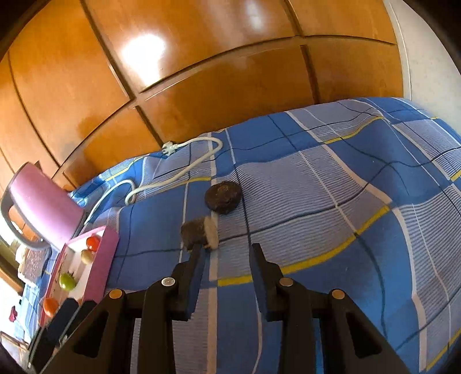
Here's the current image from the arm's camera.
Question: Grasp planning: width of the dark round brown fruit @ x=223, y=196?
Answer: 40 millimetres

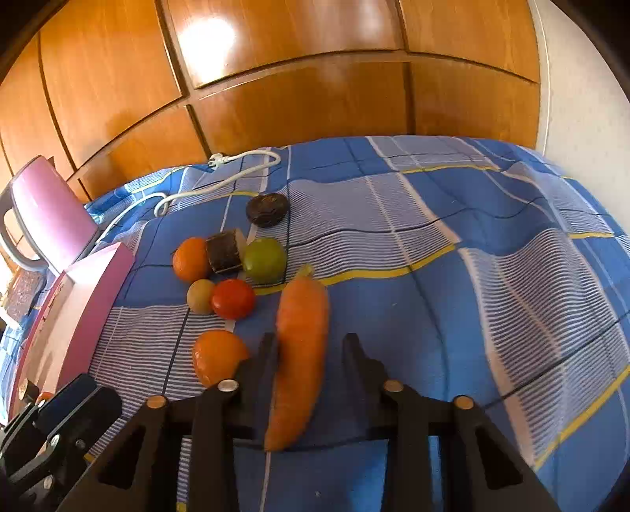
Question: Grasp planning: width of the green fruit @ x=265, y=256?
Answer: 31 millimetres

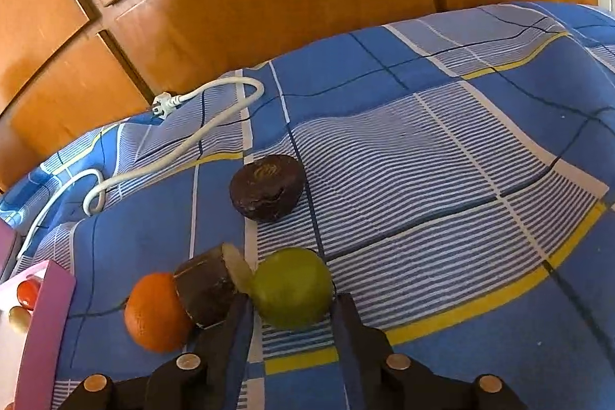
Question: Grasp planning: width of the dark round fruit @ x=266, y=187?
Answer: 43 millimetres

